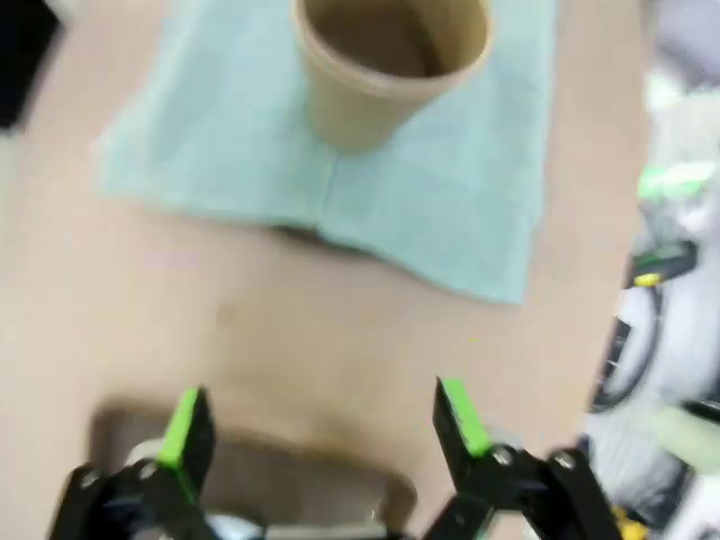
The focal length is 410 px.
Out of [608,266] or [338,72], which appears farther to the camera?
[608,266]

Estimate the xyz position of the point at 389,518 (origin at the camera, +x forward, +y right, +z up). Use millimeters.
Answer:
(324, 35, -216)

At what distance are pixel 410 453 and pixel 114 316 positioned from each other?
277 millimetres

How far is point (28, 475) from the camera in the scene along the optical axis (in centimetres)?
28.9

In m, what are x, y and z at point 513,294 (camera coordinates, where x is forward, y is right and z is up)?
(0.329, 0.138, -0.013)

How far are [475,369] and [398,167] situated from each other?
0.181 metres

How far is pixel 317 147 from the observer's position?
0.296 m

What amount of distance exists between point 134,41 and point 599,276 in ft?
1.578

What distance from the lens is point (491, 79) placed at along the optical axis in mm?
308

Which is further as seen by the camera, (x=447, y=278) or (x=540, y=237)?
(x=540, y=237)

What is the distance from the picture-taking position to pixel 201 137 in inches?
10.82

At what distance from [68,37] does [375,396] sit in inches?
17.15

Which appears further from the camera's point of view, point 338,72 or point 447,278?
point 447,278

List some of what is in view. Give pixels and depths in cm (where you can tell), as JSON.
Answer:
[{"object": "mat", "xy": [450, 203], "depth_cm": 30.8}, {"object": "tumbler", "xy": [388, 62]}]

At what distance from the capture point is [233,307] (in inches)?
12.05

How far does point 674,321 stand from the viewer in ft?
1.762

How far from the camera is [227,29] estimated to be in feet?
0.903

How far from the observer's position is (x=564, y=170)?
335 millimetres
